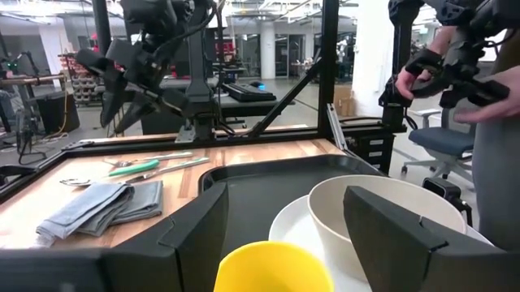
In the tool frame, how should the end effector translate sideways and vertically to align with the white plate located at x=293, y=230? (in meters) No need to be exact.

right 0.03, down 0.19

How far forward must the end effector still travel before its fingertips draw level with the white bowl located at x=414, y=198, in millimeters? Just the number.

212

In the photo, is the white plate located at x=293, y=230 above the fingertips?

no

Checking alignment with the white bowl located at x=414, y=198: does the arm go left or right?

right

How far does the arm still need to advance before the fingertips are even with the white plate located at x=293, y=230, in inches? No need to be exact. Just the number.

9

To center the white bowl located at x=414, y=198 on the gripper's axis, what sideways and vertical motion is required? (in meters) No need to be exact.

right 0.19, down 0.13

